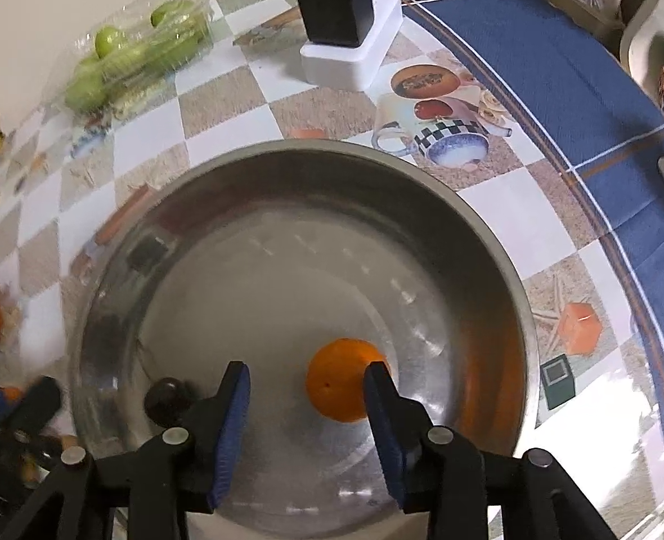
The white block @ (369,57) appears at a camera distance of 20cm.
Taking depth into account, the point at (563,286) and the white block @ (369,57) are 19cm apart.
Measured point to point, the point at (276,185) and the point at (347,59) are 10cm apart.
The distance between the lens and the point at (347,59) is 20cm.
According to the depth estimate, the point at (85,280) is 20cm from the camera.
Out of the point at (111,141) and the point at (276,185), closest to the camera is the point at (276,185).
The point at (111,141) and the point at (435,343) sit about 29cm from each other.
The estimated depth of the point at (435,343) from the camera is 16cm.
